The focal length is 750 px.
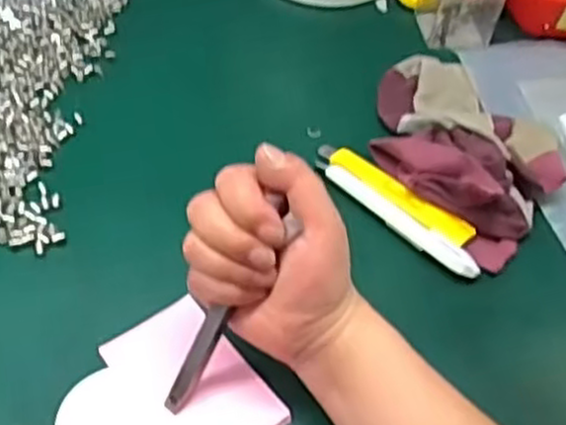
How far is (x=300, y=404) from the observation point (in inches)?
17.10

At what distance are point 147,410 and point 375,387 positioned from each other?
129 millimetres

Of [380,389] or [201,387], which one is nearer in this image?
[380,389]

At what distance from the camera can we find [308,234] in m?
0.383

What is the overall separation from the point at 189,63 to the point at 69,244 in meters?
0.233

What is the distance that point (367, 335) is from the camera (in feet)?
1.287

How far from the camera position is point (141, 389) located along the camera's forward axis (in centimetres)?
43.2

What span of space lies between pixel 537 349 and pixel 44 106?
39.6 cm

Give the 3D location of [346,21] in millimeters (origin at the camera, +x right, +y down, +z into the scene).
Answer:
(60, -185, 732)

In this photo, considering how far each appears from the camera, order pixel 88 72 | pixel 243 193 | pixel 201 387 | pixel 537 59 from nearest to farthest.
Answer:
pixel 243 193 → pixel 201 387 → pixel 88 72 → pixel 537 59

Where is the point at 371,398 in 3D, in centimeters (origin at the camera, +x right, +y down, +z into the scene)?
(4.3, 9.3, 39.0)

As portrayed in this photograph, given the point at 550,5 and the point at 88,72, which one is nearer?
the point at 88,72

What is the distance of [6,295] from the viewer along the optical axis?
468 mm

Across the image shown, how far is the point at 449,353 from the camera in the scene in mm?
502

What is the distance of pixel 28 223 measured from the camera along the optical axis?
50.0 centimetres

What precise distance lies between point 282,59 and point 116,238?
10.44 inches

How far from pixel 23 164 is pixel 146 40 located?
0.194m

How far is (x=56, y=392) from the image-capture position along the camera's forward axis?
426 mm

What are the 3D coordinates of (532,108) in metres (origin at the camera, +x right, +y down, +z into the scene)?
(0.203, -0.087, 0.642)

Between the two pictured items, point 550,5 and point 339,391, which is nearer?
point 339,391

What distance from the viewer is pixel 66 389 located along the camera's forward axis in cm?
42.7

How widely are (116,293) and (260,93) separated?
24.8cm

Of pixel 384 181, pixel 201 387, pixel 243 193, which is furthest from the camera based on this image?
pixel 384 181
